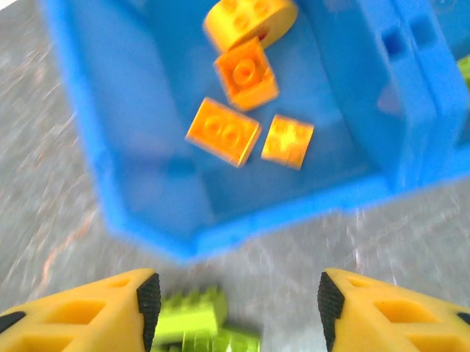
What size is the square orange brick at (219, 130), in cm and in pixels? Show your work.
True size ≈ 5.0 cm
Endpoints: (195, 118), (252, 147)
Size in pixels = √((252 − 195)² + (147 − 118)²) = 64 px
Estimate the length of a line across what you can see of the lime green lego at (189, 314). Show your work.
True size ≈ 2.9 cm
Endpoints: (185, 295), (193, 333)
Size in pixels = √((193 − 185)² + (333 − 295)²) = 39 px
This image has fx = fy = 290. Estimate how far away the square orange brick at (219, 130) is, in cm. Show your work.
Depth = focal length × true size ÷ size in pixels = 290 × 5.0 ÷ 64 = 22.7 cm
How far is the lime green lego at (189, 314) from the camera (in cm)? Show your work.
Depth = focal length × true size ÷ size in pixels = 290 × 2.9 ÷ 39 = 21.6 cm
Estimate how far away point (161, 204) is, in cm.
17.7
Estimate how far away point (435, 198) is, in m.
0.206
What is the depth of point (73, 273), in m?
0.279
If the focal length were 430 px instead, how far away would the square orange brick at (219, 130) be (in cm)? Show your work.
Depth = focal length × true size ÷ size in pixels = 430 × 5.0 ÷ 64 = 33.6 cm
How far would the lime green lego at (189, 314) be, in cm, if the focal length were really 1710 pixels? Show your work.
Depth = focal length × true size ÷ size in pixels = 1710 × 2.9 ÷ 39 = 127.2 cm
